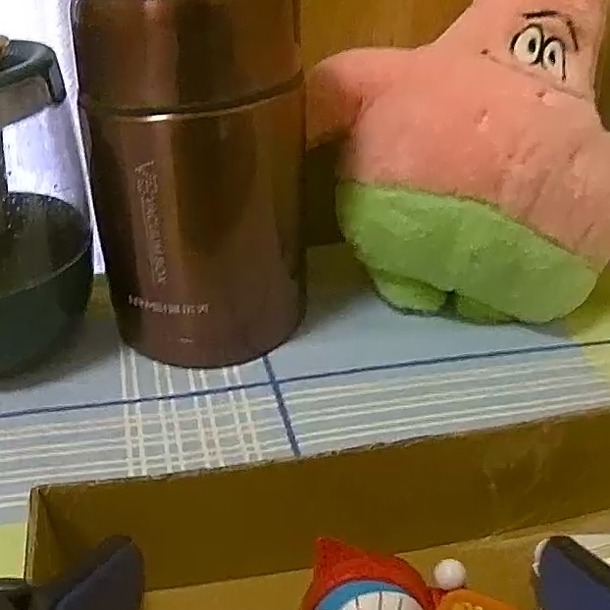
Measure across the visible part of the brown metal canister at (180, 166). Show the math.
Real size ≈ 10.6 cm
Edges: (88, 173), (304, 157)
Size in the image = √((304 - 88)² + (173 - 157)²) = 217 px
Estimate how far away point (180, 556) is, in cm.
25.2
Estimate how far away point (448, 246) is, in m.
0.36
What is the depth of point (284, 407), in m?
0.35
